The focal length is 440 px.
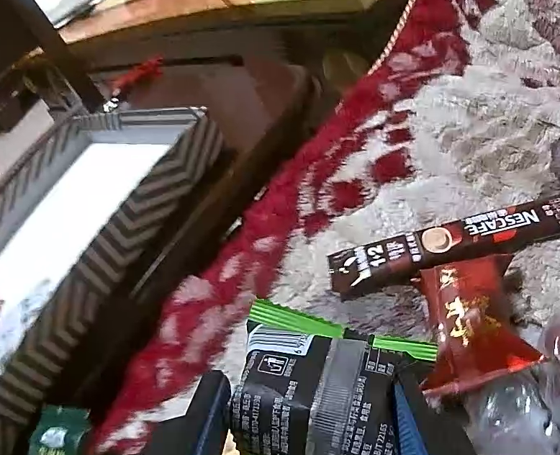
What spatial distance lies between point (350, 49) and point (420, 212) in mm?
370

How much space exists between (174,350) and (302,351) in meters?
0.15

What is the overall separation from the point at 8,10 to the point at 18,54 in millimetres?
65

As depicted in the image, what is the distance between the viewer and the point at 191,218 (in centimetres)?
29.0

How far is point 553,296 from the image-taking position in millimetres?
176

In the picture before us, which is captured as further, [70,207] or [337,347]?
[70,207]

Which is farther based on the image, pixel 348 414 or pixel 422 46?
pixel 422 46

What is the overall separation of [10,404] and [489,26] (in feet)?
1.48

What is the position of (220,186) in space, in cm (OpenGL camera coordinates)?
(-4.0, 2.8, -30.2)

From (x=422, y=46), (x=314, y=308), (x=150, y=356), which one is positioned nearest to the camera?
(x=314, y=308)

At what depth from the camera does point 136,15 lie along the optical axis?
77.0cm

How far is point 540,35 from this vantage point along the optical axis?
0.970 ft

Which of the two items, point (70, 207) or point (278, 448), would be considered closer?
point (278, 448)

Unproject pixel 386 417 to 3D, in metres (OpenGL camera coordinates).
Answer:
(0.025, -0.045, -0.096)

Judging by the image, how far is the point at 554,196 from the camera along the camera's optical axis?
0.661 feet

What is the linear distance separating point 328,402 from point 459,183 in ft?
0.59

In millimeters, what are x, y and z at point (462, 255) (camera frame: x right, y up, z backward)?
(86, -12, -198)

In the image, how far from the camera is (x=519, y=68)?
1.005ft

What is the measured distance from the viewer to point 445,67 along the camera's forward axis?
336 millimetres

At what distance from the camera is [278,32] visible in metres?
0.56

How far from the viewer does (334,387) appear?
101 mm

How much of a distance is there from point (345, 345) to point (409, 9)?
1.266 ft

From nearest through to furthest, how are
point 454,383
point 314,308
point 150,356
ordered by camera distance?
point 454,383, point 314,308, point 150,356
